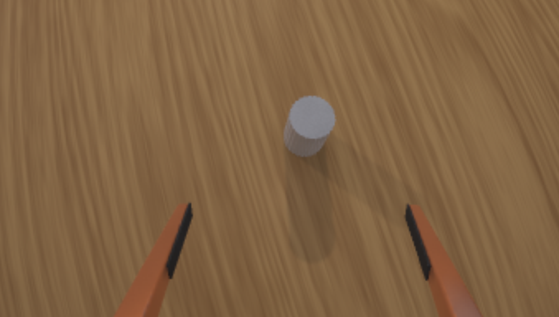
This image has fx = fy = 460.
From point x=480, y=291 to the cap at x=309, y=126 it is 118 millimetres.
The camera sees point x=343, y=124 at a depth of 224 millimetres.
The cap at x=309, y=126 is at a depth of 194 millimetres.
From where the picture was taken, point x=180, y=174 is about 210 millimetres away.
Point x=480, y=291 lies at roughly 207 millimetres from the camera.
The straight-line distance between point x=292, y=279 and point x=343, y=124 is 79 millimetres.
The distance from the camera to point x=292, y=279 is 202 millimetres.
